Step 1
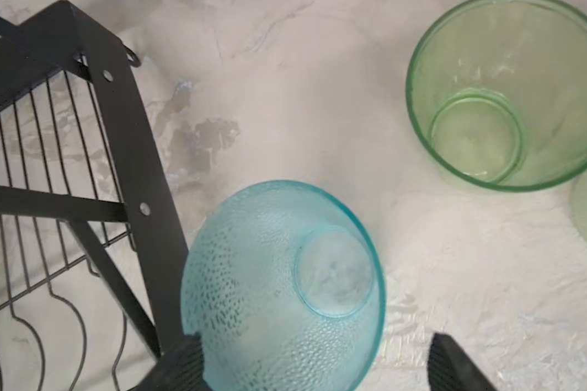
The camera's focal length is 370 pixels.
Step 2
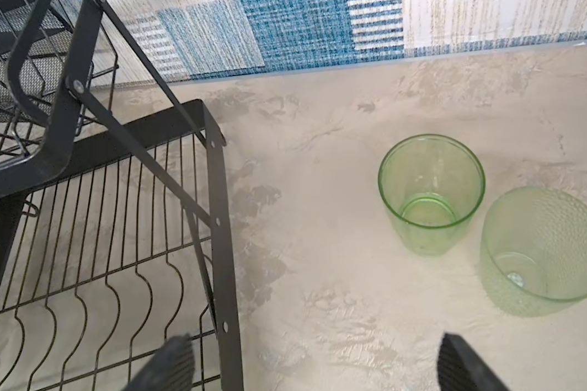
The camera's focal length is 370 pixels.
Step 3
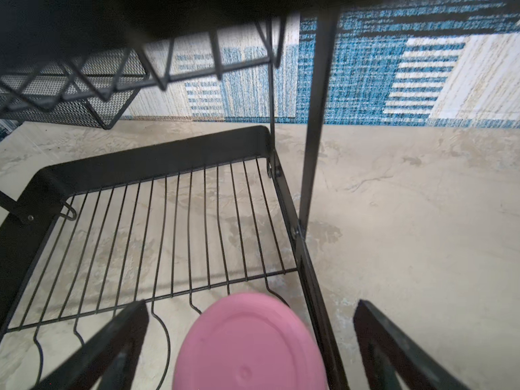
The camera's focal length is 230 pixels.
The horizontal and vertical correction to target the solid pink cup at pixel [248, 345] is 0.000 m to the right and 0.007 m down.
